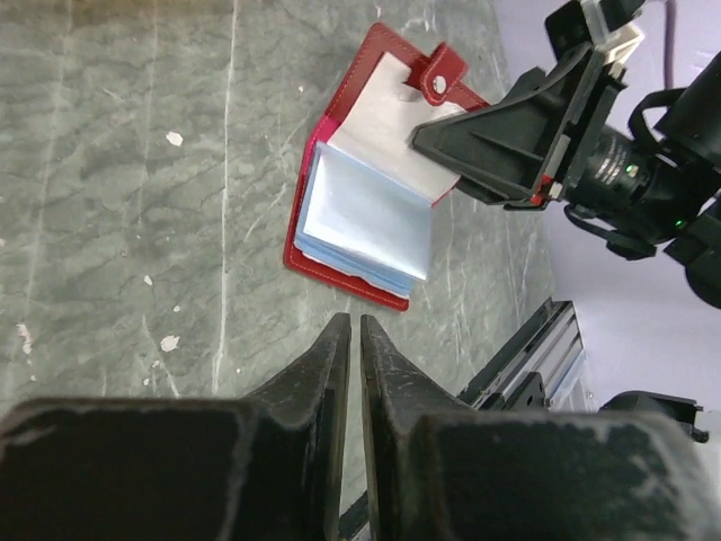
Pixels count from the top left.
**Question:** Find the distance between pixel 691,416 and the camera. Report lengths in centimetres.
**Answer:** 32.7 centimetres

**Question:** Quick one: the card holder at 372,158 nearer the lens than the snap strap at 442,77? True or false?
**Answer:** False

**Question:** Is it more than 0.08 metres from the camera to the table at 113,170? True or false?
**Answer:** True

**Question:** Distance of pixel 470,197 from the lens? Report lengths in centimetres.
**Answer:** 42.9 centimetres

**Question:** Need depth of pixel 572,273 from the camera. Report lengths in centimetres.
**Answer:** 61.9 centimetres

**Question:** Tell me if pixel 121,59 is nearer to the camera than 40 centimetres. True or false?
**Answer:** True

